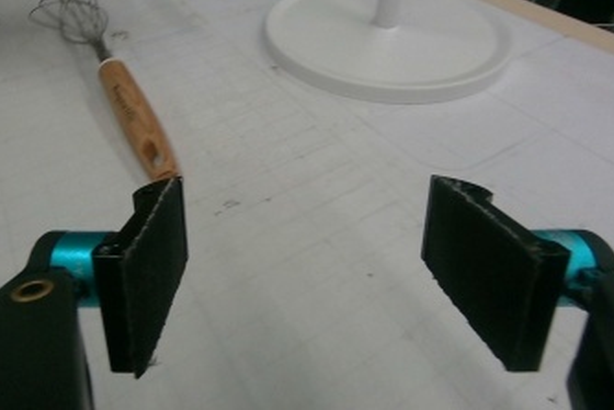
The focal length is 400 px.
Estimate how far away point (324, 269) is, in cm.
19.1
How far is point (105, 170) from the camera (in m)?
0.243
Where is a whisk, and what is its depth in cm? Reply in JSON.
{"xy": [68, 11], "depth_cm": 40.8}
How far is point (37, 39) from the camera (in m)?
0.366
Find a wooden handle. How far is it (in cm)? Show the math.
Position in the image: (136, 116)
Edge pixels: (122, 127), (151, 112)
Apparent size = sqrt((151 - 122)^2 + (127 - 112)^2) = 33 px
Real size ≈ 2.1 cm
Depth = focal length * real size / apparent size = 400 * 2.1 / 33 = 25.5 cm
